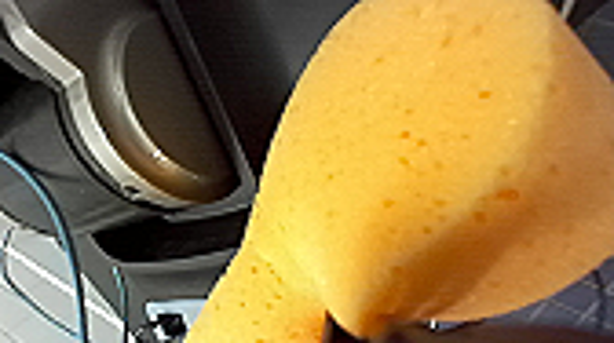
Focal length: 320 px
If I'm looking through this camera, how far away is the surface at <96, 151>? (in centimeters)
about 15.3 cm
Give me the range from the camera to the surface at <96, 271>. (in centimeters)
about 34.5 cm
How far into the scene is the surface at <188, 162>, counting from the camera? (in centimeters)
about 17.3 cm
how far away is the surface at <184, 304> from the surface at <96, 271>
(in centimeters)
about 12.7 cm
Kindly provide the distance between the surface at <23, 213> and the surface at <184, 140>. (in centimeters)
about 14.2 cm
Is the surface at <23, 213> in excess of 44 cm from the lens? Return a boolean.
false
